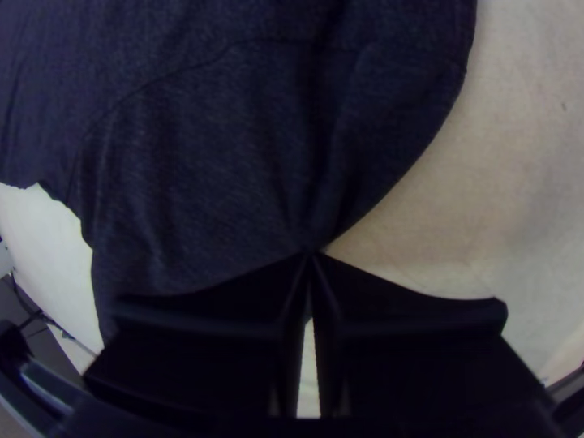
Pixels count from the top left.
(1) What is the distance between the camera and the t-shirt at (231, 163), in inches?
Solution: 4.1 inches
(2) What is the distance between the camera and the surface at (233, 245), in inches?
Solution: 4.6 inches
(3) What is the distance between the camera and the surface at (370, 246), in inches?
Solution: 4.2 inches
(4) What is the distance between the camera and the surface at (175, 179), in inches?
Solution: 4.4 inches
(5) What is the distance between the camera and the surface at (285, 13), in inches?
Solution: 3.0 inches
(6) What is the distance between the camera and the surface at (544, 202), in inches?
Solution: 3.2 inches
